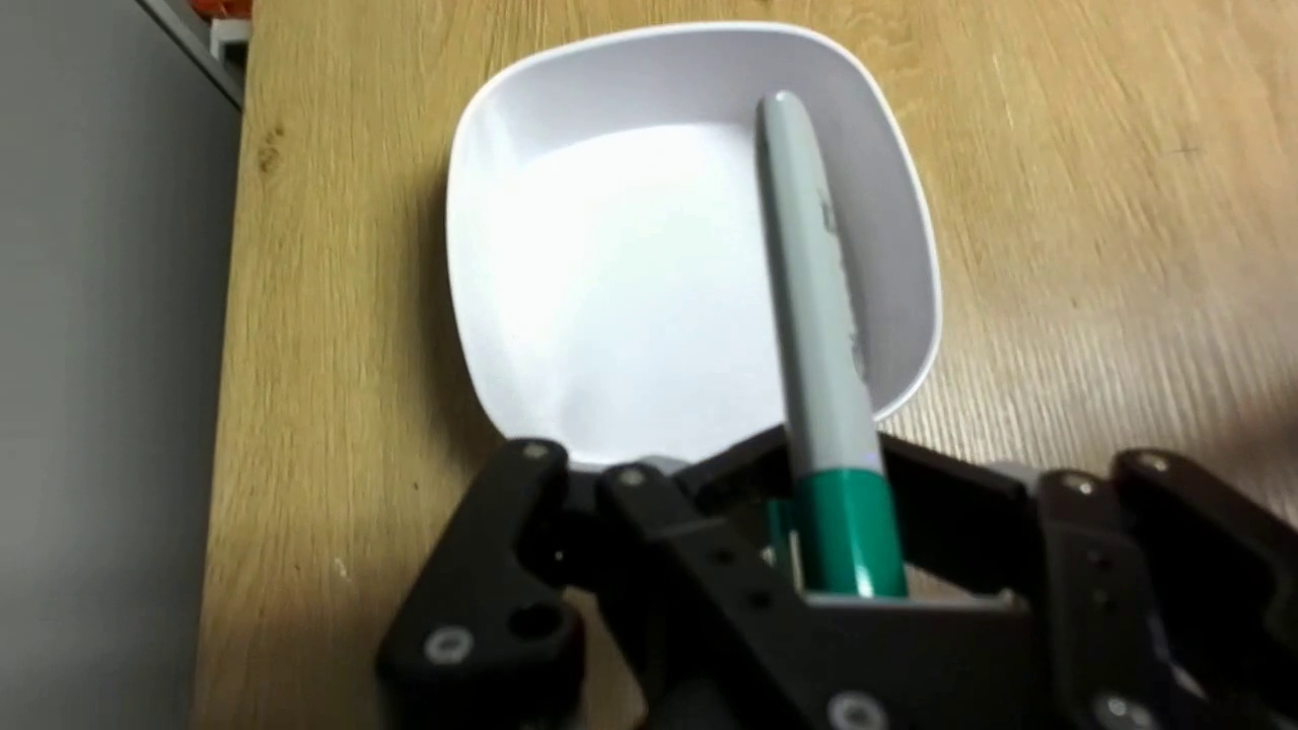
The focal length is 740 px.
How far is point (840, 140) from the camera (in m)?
0.32
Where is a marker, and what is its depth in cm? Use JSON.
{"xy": [849, 545], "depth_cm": 12.0}
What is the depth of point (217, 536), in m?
0.30
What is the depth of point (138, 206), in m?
0.76
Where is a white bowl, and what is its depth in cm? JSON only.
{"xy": [610, 290], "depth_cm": 33.5}
